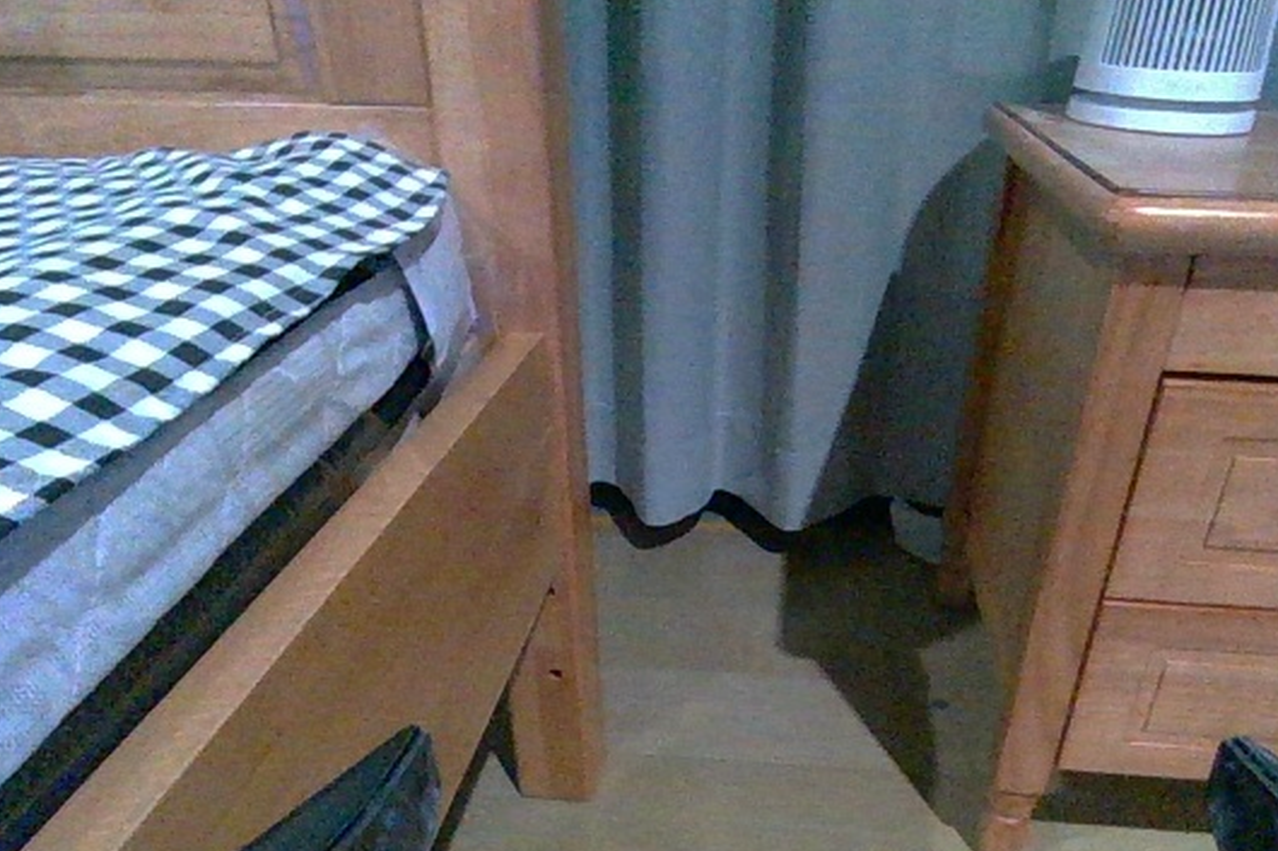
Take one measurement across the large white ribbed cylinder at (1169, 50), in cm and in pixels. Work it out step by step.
Physical size ~ 11.8 cm
Endpoints: (1085, 45), (1268, 57)
Size in the image = sqrt((1268 - 1085)**2 + (57 - 45)**2) = 183 px
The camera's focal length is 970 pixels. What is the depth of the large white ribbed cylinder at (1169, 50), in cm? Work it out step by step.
Distance = focal length * physical size / size in the image = 970 * 11.8 / 183 = 62.5 cm
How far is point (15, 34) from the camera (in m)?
0.504
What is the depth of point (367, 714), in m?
0.347
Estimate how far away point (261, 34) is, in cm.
48.7
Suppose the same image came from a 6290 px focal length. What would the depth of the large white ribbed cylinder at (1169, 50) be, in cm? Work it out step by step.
Distance = focal length * physical size / size in the image = 6290 * 11.8 / 183 = 405.6 cm
